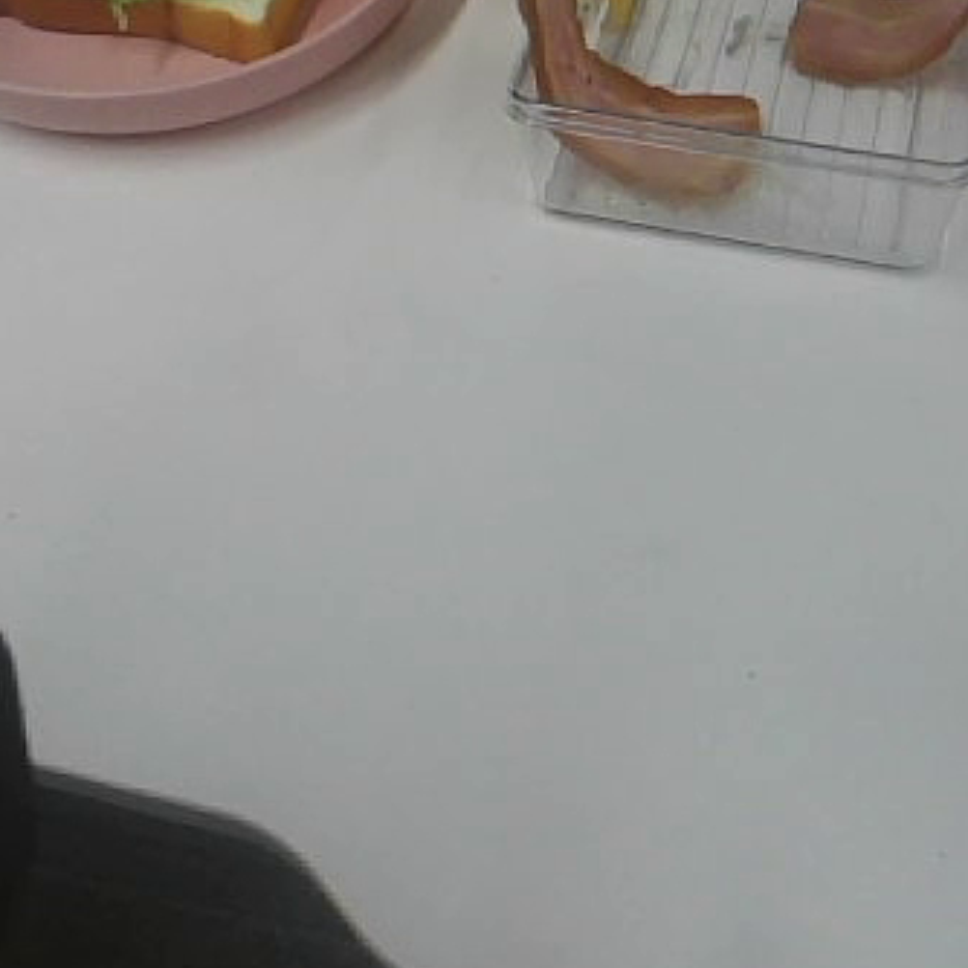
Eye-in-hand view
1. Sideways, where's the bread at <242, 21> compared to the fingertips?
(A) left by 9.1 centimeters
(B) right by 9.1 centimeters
A
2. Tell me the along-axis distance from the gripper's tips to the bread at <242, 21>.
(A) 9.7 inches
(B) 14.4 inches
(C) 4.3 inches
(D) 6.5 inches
B
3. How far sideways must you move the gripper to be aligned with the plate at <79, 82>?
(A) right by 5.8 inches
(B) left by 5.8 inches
B
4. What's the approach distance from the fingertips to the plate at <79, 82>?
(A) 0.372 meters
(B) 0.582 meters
A
